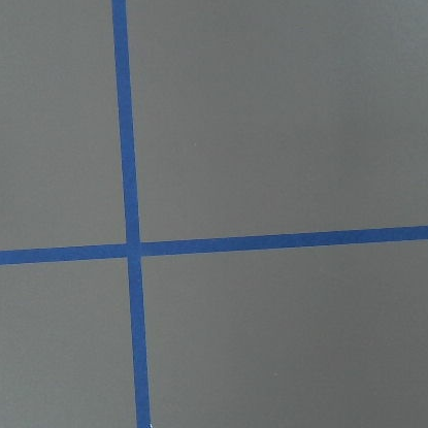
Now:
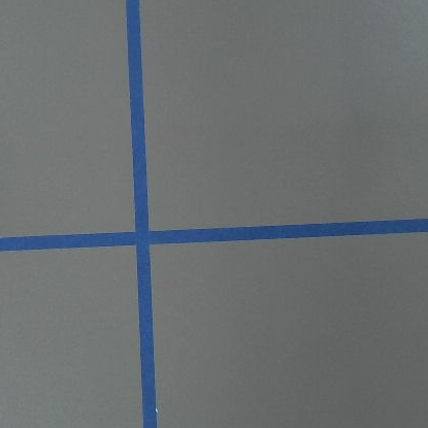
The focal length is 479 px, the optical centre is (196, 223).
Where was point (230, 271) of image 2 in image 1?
[224, 283]
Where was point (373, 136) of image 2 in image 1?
[371, 141]
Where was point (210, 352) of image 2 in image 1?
[205, 365]
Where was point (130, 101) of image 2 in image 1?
[118, 109]
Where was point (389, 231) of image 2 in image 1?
[387, 239]
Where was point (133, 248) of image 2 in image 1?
[124, 260]
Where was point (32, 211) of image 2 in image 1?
[19, 224]
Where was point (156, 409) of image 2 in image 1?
[150, 425]
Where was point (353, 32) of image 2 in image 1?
[348, 33]
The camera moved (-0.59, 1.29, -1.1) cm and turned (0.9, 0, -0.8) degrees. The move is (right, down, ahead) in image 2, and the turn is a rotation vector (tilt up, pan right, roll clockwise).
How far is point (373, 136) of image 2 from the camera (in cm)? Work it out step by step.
Match in image 1: (371, 141)
Lens distortion: small
Corrected for the turn = (371, 141) rotated by (-0.9, 0, 0.8) degrees = (372, 151)
Shift in y = 151 − 136 = 15 px
Pixels from centre = 151 − 223 = -72 px
Depth = (focal length × move down − pixels from centre × move ahead) ÷ shift = (479 × 1.29 − (-72) × (-1.1)) ÷ 15 = (617.91 − 79.2) ÷ 15 = 538.71 ÷ 15 = 35.9 cm
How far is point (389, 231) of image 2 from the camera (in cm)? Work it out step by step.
Match in image 1: (387, 239)
Lens distortion: small
Corrected for the turn = (387, 239) rotated by (-0.9, 0, 0.8) degrees = (387, 249)
Shift in y = 249 − 231 = 18 px
Pixels from centre = 249 − 223 = 26 px
Depth = (focal length × move down − pixels from centre × move ahead) ÷ shift = (479 × 1.29 − 26 × (-1.1)) ÷ 18 = (617.91 − (-28.6)) ÷ 18 = 646.51 ÷ 18 = 35.9 cm
